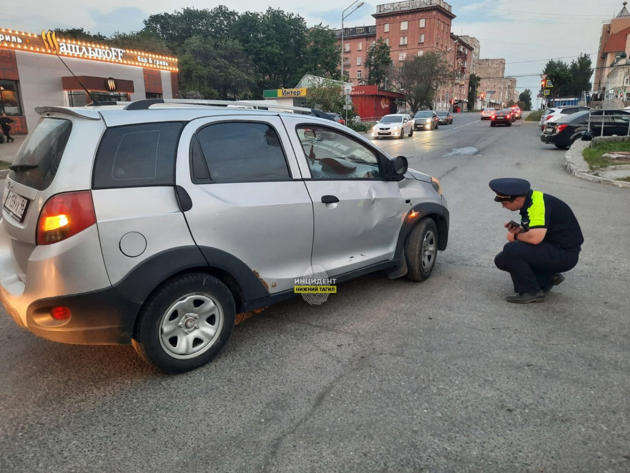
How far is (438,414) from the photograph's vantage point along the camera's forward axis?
2.76 meters

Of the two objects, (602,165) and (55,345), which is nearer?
(55,345)

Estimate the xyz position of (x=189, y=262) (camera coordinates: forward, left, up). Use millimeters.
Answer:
(3008, 807, -167)

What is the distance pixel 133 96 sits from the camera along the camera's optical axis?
32188 millimetres

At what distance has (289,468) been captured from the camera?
236cm

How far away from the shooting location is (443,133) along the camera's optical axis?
34219mm

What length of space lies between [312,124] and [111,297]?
2146 millimetres

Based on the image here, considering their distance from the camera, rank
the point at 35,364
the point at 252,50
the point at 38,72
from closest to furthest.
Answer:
the point at 35,364 < the point at 38,72 < the point at 252,50

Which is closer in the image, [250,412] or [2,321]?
[250,412]

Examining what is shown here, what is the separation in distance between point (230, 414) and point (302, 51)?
70.8 meters

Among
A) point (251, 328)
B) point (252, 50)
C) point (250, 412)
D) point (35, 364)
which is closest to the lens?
point (250, 412)

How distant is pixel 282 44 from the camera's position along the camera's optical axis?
217 ft

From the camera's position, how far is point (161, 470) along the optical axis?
2342 mm

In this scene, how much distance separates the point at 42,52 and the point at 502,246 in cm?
2855

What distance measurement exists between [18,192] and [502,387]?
341 cm

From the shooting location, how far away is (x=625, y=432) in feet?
8.48

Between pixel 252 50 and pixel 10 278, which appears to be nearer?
pixel 10 278

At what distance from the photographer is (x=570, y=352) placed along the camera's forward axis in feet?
11.4

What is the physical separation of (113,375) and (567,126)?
2148cm

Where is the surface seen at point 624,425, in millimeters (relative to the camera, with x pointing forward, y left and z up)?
(2639, -1749, -1070)

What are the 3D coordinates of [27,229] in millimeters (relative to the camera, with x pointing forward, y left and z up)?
(2848, 1757, 43)

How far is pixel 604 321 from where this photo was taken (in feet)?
13.2

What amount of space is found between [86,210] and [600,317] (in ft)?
13.8
